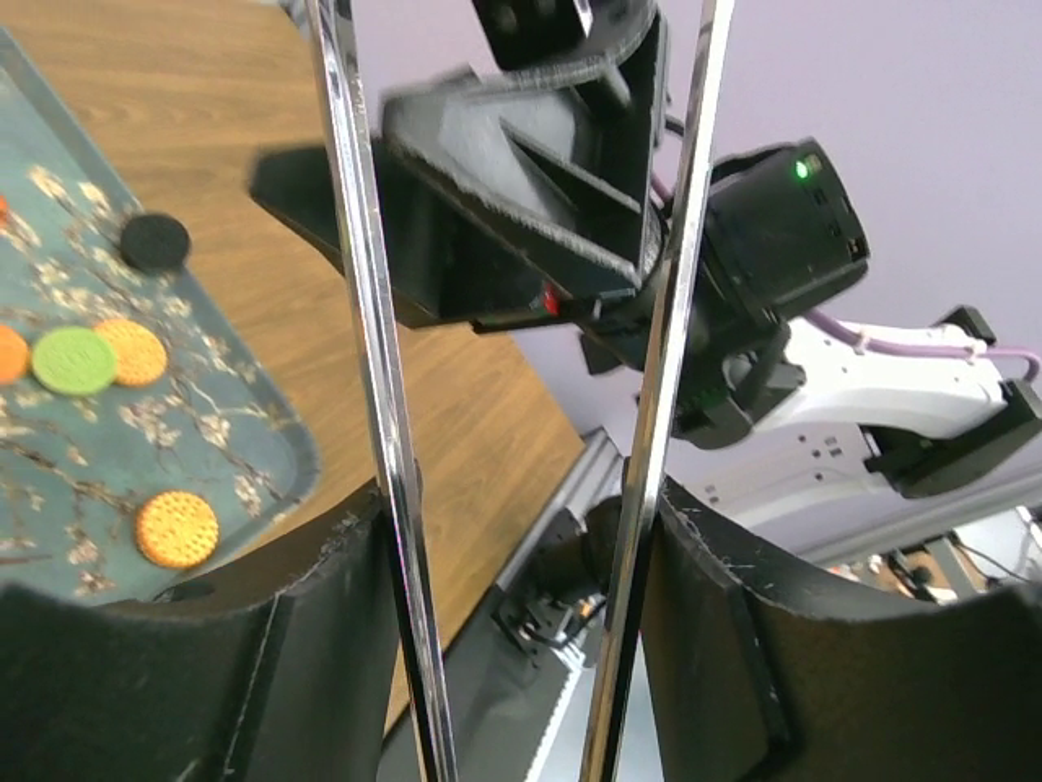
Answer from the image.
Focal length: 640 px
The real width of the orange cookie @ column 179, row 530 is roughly 1.9 in.
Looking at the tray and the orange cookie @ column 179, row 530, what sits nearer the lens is the orange cookie.
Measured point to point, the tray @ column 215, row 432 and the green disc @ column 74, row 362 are 3.9 in apart.
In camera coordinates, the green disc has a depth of 15.3 in.
